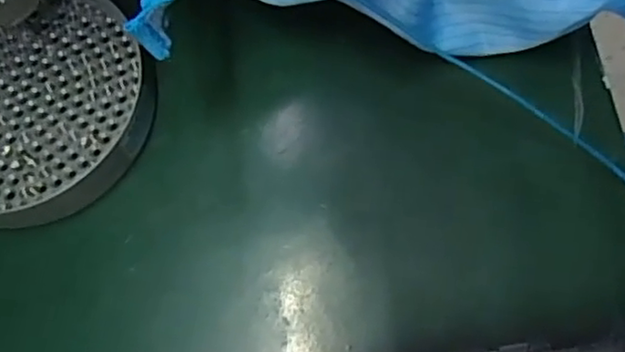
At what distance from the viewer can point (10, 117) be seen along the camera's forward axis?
11.22 inches

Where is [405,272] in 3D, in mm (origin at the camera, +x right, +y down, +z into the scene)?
(39, 40, 263)

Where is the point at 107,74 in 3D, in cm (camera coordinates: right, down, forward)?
(-9.2, -4.5, 28.8)

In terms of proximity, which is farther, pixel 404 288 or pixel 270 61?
pixel 270 61

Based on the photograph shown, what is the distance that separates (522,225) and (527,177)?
0.02 meters

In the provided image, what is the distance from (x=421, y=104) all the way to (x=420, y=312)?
3.64 inches

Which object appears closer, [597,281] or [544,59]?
[597,281]

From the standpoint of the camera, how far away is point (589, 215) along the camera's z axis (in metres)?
0.26

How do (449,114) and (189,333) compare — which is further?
(449,114)

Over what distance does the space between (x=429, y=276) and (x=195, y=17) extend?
15.4cm

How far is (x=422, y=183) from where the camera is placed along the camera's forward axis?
0.28m

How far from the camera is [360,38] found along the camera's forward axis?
0.29 meters

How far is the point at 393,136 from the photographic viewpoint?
0.924ft

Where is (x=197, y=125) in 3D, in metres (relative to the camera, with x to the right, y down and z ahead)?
(-0.051, -0.022, 0.285)

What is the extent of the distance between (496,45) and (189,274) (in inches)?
6.57

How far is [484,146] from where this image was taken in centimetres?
27.6

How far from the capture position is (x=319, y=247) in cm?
26.8

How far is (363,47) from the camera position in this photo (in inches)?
11.37

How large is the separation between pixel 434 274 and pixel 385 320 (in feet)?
0.09

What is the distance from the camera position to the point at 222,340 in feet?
0.83

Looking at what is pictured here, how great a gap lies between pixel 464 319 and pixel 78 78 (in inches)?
7.80
